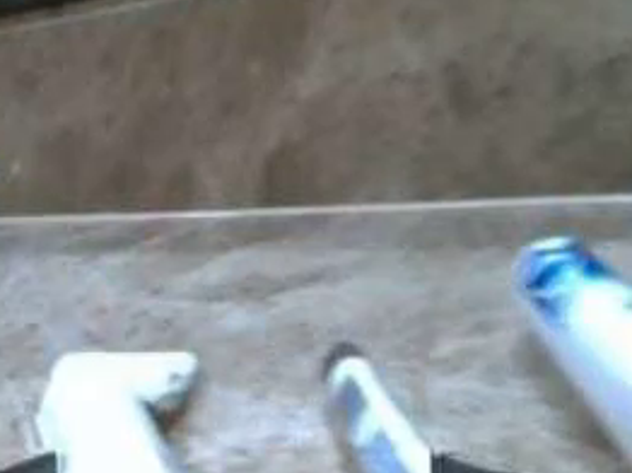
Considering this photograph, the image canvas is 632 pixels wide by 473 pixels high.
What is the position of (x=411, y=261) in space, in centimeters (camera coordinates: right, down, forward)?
(5.2, 1.1, 46.8)

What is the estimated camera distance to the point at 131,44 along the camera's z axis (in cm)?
55.7

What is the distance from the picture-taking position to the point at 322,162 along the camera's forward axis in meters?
0.537

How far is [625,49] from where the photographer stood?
45.9 centimetres

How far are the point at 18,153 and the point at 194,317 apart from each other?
9.88 inches

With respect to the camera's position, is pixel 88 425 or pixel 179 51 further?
pixel 179 51

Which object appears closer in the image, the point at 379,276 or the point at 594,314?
the point at 594,314

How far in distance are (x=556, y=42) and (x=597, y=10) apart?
0.024 m

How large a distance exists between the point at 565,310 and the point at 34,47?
1.394 ft

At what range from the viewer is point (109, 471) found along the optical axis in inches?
11.88

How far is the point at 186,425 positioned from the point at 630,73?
284 mm

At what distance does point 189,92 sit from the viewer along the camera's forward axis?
553 millimetres

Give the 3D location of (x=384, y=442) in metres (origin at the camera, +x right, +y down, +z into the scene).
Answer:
(0.025, 0.060, 0.313)

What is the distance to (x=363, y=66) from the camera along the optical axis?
0.508m

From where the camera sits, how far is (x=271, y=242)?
0.524 meters

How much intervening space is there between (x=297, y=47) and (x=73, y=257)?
202mm

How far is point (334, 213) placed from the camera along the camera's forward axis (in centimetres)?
53.7

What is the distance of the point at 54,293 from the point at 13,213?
155 mm

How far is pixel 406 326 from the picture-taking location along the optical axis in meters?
0.417

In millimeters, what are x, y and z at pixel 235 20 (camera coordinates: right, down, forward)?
(-57, -109, 527)
